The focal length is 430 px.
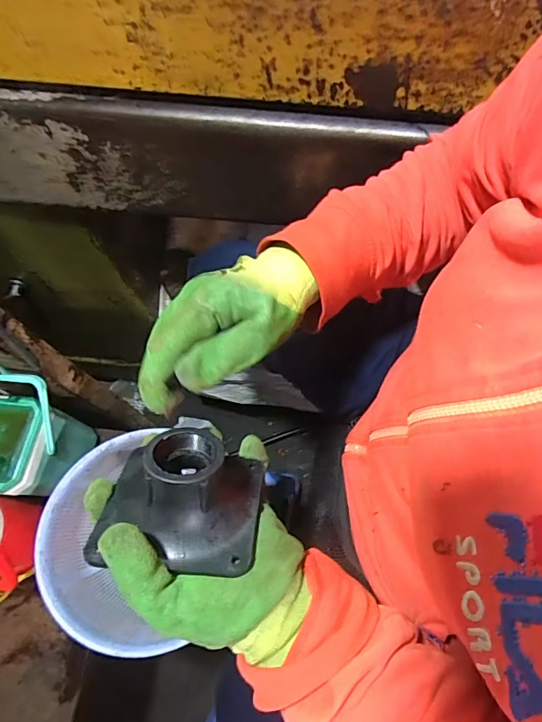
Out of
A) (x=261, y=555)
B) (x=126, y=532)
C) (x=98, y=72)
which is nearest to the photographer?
(x=126, y=532)

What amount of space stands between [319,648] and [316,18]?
0.467 metres

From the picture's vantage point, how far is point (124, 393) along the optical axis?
128.1 cm

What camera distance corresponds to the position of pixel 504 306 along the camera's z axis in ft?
0.703

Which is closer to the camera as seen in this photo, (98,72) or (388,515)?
(388,515)

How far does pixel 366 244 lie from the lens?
1.071ft

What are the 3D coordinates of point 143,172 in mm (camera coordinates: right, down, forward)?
(-139, -217, 548)

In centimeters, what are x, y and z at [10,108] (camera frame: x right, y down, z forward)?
(-26.5, -26.2, 52.1)

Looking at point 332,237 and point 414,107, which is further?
point 414,107

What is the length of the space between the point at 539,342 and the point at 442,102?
12.73 inches

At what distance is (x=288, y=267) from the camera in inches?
11.92

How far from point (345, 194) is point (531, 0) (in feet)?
0.680

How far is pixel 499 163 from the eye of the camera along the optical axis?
0.270 m

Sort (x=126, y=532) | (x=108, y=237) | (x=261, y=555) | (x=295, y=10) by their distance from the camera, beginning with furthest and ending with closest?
1. (x=108, y=237)
2. (x=295, y=10)
3. (x=261, y=555)
4. (x=126, y=532)

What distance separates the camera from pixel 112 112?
496 mm

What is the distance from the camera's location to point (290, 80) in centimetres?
42.4

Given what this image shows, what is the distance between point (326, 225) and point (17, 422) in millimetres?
566

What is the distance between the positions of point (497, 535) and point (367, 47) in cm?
40.6

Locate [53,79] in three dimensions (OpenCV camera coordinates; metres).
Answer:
(-0.210, -0.280, 0.493)

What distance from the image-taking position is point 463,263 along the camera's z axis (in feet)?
0.835

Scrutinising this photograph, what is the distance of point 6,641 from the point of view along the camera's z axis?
2.249 ft

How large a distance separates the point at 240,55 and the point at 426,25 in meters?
0.164

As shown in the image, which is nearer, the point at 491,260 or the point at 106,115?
the point at 491,260
